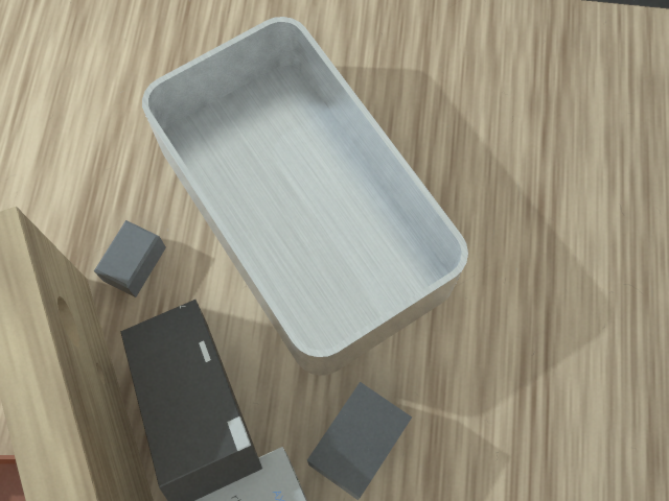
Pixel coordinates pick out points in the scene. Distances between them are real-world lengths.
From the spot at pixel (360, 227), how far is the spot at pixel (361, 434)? 131 mm
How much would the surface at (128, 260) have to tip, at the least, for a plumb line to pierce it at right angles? 0°
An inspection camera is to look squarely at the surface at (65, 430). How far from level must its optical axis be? 90°
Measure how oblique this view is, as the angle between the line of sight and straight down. 20°
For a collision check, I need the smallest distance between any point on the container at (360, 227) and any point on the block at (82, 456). 78 mm
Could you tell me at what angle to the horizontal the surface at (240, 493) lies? 0°
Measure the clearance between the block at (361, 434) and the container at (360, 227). 17 mm
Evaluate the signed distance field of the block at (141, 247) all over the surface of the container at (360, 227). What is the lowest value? 29 mm
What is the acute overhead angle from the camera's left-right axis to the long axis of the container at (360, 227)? 57°
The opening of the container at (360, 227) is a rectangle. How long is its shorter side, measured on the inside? 102 mm
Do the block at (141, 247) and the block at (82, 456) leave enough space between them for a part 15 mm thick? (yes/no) No
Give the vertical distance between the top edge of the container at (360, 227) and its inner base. 48 mm
